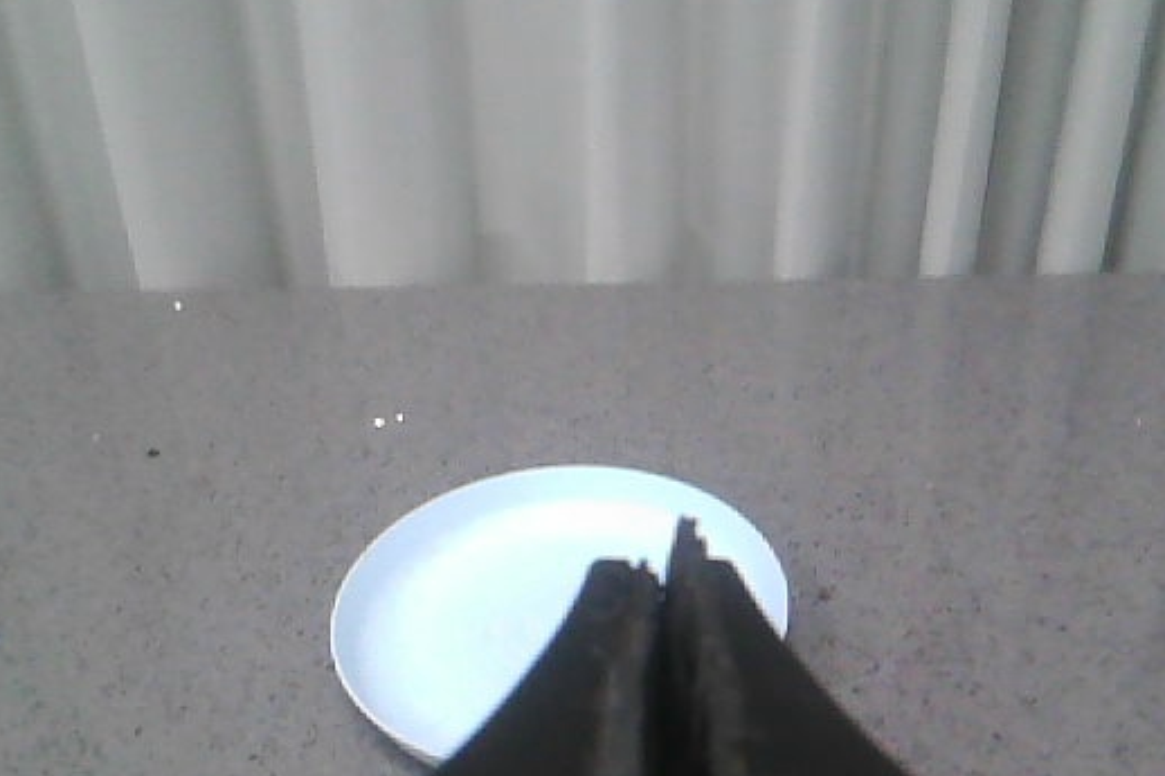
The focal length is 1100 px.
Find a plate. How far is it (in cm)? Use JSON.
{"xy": [448, 606], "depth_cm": 47.7}
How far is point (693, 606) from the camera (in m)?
0.11
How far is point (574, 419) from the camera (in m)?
0.61
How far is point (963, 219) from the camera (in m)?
0.76
